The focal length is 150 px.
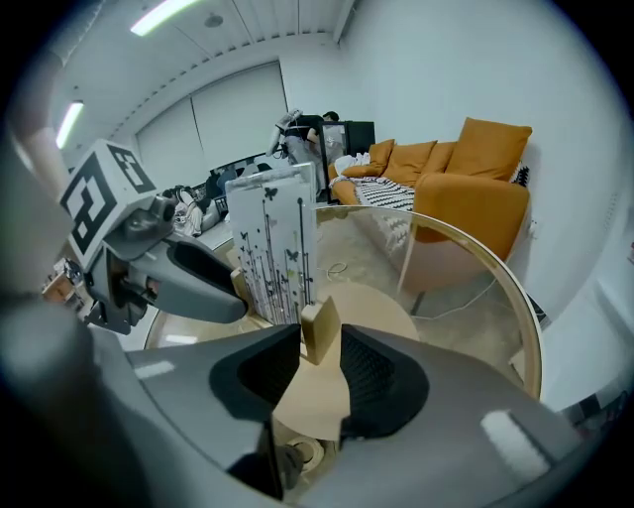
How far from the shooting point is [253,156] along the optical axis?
7.346 feet

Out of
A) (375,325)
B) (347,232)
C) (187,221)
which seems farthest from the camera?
(187,221)

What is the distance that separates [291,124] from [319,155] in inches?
21.84

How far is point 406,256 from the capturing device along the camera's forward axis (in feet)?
1.340

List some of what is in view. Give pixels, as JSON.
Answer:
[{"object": "orange sofa", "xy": [475, 190]}]

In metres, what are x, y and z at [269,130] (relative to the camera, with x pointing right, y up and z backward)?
(-0.811, 2.010, -2.034)

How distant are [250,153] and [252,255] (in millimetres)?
2920

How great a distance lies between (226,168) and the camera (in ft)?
7.499

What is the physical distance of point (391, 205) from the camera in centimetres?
59.9

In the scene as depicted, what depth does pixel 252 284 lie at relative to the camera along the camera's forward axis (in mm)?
130

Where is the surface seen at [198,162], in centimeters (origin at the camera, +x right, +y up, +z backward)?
(-228.0, 168.8, -214.0)

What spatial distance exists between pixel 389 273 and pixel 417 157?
32.58 inches

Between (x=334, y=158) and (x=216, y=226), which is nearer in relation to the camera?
(x=334, y=158)

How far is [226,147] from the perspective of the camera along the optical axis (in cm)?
208.9

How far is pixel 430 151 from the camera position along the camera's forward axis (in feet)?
2.218

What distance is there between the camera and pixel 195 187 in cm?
235.5

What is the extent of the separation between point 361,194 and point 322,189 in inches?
58.20

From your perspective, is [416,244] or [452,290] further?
[416,244]
